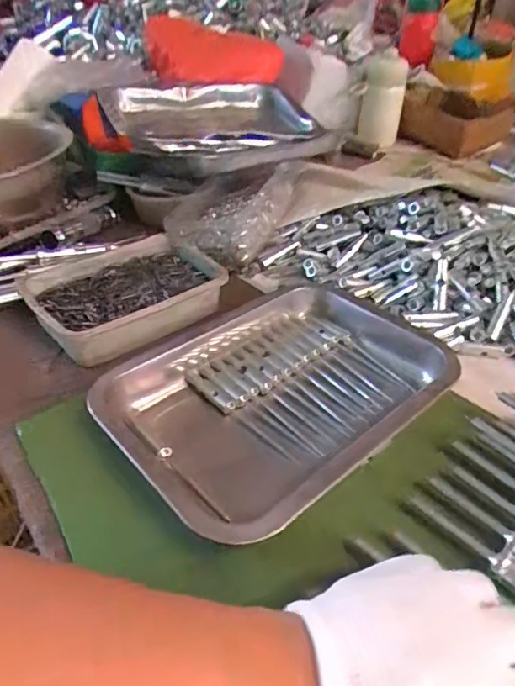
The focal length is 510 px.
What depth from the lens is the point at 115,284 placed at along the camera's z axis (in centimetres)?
51.6

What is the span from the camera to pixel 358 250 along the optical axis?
546 mm

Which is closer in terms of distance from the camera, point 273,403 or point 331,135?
point 273,403

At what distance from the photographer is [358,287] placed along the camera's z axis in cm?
51.1

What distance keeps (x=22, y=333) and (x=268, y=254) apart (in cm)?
27.2

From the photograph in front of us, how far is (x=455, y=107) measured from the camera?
0.939 meters

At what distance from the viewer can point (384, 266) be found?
52.0cm

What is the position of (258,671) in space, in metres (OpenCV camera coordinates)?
(0.001, 0.139, 0.214)

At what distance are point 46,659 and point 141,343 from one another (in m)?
0.284

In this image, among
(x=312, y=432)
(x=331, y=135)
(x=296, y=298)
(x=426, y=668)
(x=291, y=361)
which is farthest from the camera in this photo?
(x=331, y=135)

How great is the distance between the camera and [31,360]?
468 mm

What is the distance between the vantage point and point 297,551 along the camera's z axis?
0.326 m

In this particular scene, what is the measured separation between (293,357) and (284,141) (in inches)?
11.62

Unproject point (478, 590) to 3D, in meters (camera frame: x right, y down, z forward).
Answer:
(0.105, 0.118, 0.242)

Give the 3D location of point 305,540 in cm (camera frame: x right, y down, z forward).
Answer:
(3.1, 12.8, 32.6)

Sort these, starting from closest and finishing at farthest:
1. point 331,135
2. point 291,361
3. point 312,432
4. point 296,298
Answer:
point 312,432 → point 291,361 → point 296,298 → point 331,135

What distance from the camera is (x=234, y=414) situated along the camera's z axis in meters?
0.404

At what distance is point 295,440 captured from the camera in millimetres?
388

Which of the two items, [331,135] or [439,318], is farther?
[331,135]

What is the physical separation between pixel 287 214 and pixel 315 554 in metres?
0.405

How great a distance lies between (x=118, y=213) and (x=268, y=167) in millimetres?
228

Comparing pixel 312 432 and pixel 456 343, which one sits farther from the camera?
pixel 456 343

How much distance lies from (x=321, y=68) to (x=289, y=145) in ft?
0.881
